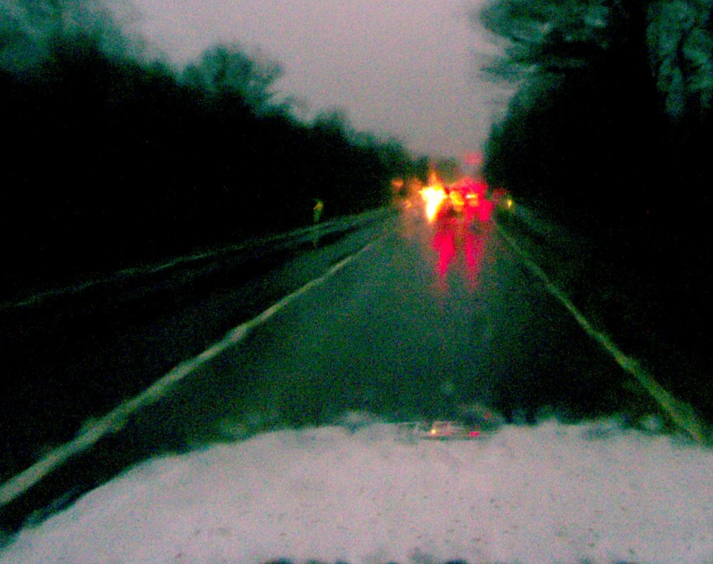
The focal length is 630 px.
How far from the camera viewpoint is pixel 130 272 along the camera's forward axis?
495 inches

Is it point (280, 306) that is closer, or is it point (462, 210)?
point (280, 306)

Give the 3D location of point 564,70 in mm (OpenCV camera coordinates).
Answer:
(10429, -10406, 29611)

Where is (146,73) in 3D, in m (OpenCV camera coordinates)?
(-10.40, -10.27, 31.91)

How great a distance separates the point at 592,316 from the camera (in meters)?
7.09

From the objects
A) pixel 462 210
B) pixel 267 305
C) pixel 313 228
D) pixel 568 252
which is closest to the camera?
pixel 267 305

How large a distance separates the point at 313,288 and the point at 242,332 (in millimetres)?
2967

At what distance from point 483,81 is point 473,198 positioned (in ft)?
33.6

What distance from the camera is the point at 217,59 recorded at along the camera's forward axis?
3966 centimetres

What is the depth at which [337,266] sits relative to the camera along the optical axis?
12518 millimetres

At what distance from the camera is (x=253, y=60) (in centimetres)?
3855

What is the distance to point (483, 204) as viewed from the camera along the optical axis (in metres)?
24.2

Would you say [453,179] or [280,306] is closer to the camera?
[280,306]

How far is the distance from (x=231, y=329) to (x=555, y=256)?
8.14 meters

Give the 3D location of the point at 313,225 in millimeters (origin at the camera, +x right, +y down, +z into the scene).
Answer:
(-1968, -2737, 30741)

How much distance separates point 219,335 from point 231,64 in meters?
36.3

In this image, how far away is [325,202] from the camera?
3063 centimetres

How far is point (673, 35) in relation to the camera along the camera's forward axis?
18.5 meters

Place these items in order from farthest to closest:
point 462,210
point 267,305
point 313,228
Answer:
point 313,228, point 462,210, point 267,305

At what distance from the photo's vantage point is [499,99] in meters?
30.8

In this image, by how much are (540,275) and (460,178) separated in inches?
559

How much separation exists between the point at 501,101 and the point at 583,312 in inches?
1028

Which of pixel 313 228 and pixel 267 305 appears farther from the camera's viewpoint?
pixel 313 228
